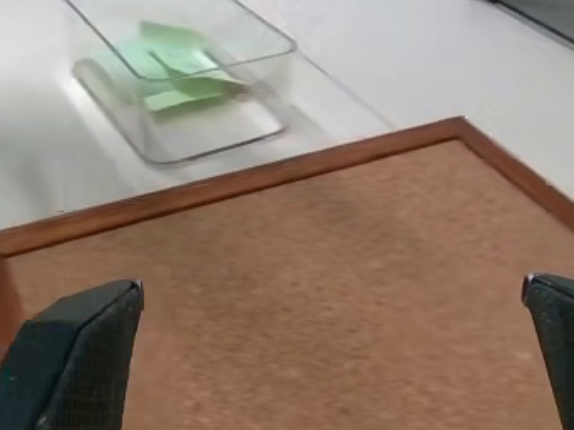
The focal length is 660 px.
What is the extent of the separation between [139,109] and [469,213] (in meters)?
0.200

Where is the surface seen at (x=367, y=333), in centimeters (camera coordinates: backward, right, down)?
(-26.9, 3.3, 4.9)

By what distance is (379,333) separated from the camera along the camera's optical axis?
0.883 ft

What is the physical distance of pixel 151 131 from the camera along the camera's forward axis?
0.389m

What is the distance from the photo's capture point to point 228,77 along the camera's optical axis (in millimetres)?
401

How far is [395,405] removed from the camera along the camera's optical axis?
0.242m

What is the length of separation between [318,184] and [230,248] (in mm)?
71

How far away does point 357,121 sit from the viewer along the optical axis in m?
0.420

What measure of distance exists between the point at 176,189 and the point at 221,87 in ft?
0.325

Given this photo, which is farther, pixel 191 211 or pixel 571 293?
pixel 191 211

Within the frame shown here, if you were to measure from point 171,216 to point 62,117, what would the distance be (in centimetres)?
12.9

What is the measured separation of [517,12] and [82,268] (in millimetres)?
455

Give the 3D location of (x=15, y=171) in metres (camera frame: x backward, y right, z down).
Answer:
(-0.357, -0.150, -0.024)

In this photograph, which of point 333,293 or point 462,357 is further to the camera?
point 333,293

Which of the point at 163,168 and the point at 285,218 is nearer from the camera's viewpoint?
the point at 285,218

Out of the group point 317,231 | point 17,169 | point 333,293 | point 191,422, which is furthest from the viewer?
point 17,169

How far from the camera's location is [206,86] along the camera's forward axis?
0.409m

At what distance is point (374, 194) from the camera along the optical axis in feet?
1.134

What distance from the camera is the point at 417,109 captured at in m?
0.438

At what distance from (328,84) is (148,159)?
5.91 inches

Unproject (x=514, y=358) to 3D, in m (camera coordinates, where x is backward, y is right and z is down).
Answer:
(-0.264, 0.093, 0.059)

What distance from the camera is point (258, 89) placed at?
0.410 meters

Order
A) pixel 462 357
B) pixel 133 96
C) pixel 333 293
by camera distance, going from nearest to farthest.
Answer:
pixel 462 357 < pixel 333 293 < pixel 133 96
